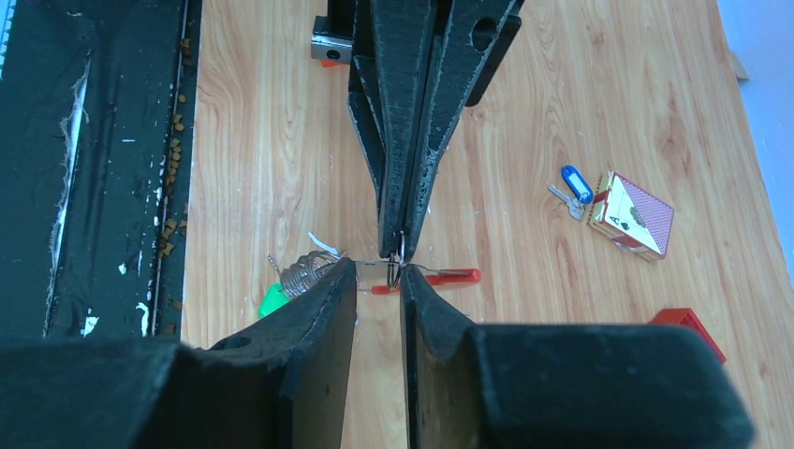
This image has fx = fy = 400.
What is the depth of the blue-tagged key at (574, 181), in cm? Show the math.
Real size ≈ 4.8 cm
Endpoints: (564, 166), (590, 202)
Size in pixels = sqrt((590 - 564)^2 + (202 - 166)^2) = 44 px
Depth = focal length * real size / size in pixels = 400 * 4.8 / 44 = 43.6 cm
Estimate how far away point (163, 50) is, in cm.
35.1
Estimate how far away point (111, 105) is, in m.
0.329
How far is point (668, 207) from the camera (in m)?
0.451
